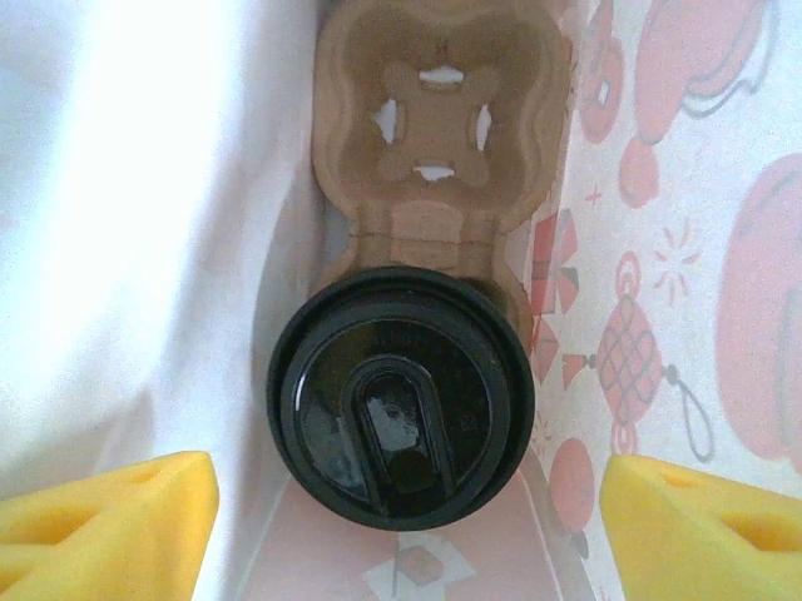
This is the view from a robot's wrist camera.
**Question:** When rendering a z-buffer whose values increase with distance from the camera, which has the larger value, the pulp carrier at (432,113) or the takeout coffee at (401,395)?
**Answer:** the pulp carrier

**Question:** Stretching a string straight from the camera to each, which of the pulp carrier at (432,113) or the takeout coffee at (401,395) needs less string?
**Answer:** the takeout coffee

